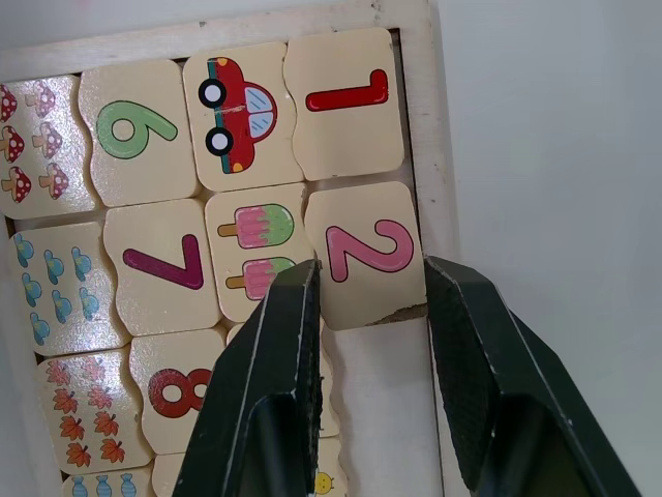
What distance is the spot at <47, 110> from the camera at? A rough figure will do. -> 11 cm
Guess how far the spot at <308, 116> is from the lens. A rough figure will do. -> 10 cm
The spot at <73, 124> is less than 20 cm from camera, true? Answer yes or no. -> Yes
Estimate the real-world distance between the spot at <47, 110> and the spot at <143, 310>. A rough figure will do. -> 6 cm
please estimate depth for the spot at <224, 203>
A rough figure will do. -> 11 cm
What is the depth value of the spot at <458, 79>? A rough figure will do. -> 10 cm
